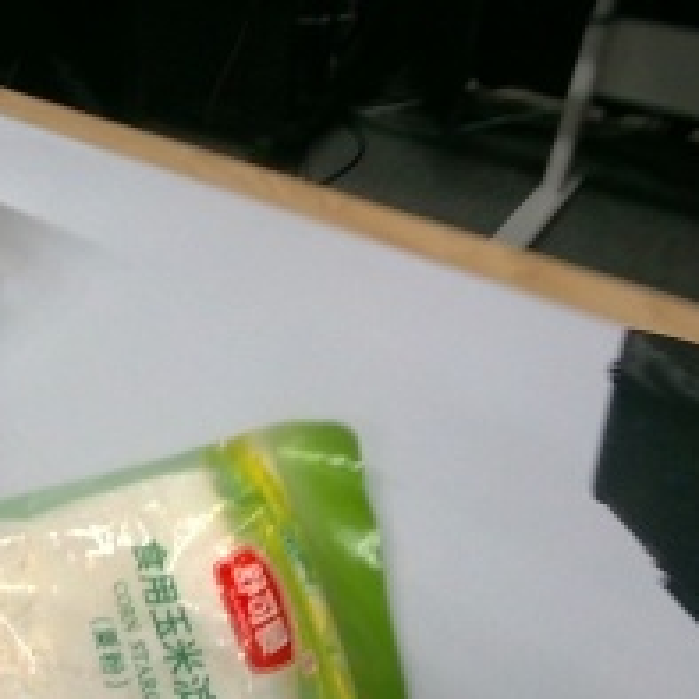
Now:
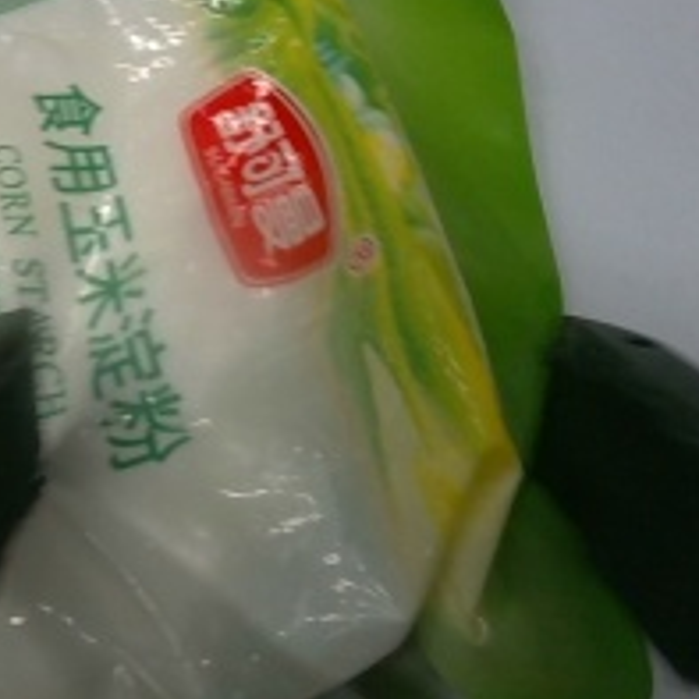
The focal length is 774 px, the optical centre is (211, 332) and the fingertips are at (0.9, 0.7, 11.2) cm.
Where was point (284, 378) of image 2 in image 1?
out of view
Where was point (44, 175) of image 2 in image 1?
[140, 596]
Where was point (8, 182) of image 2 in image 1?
[123, 603]
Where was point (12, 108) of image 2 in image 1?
[121, 557]
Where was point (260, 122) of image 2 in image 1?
[255, 576]
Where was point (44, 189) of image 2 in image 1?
[141, 604]
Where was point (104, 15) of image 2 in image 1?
[167, 498]
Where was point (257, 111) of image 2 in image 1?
[253, 569]
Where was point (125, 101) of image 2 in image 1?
[182, 552]
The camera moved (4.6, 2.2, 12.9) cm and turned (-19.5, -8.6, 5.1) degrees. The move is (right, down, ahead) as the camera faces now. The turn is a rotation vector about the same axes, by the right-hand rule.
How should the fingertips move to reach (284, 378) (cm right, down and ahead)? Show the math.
In image 1: out of view, so can't triangulate
Estimated depth ≈ 10.0 cm
Right of the camera = (x − centre x) × depth / focal length = (284 − 211) × 10.0 / 774 = 0.9 cm
Down from the camera = (y − centre y) × depth / focal length = (378 − 332) × 10.0 / 774 = 0.6 cm
From the fingertips = (right, down, depth) − fingertips = (0.9, 0.6, 10.0) − (0.9, 0.7, 11.2) = (0.0, -0.1, -1.2) cm
Would closing now pinch that exact spot? yes
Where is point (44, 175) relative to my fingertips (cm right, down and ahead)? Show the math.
In image 1: (140, 596)
Lens distortion: small
With the camera's turn undone = (140, 596) rotated by (19.5, 8.6, -5.1) degrees = (269, 323)
Disparity in x = 269 − 44 = 225 px
Pixels from centre = 269 − 211 = 58 px
Depth = (focal length × move right − pixels from centre × move ahead) / disparity = (774 × 4.6 − 58 × 12.9) / 225 = (3560.4 − 748.2) / 225 = 2812.2 / 225 = 12.5 cm
Right of the camera = (x − centre x) × depth / focal length = (44 − 211) × 12.5 / 774 = -2.7 cm
Down from the camera = (y − centre y) × depth / focal length = (175 − 332) × 12.5 / 774 = -2.5 cm
From the fingertips = (right, down, depth) − fingertips = (-2.7, -2.5, 12.5) − (0.9, 0.7, 11.2) = (-3.6, -3.2, 1.3) cm
Would closing now pinch that exact spot? no
